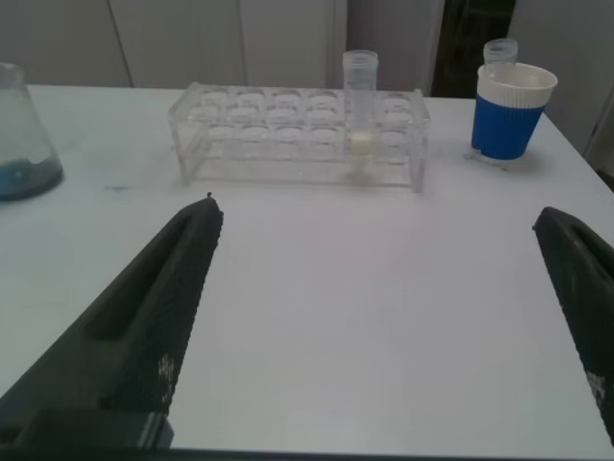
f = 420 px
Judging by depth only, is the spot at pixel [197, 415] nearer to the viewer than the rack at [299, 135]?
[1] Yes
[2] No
[1] Yes
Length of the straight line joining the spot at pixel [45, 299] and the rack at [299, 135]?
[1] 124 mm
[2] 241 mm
[2] 241 mm
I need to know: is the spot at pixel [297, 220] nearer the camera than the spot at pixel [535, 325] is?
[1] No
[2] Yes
[1] No
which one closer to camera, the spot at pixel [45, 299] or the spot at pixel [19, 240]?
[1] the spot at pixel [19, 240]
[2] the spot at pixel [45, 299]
[2] the spot at pixel [45, 299]
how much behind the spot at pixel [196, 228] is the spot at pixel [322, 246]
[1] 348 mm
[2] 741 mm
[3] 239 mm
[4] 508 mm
[3] 239 mm
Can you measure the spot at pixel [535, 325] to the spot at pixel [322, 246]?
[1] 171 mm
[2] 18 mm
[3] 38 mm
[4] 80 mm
[1] 171 mm
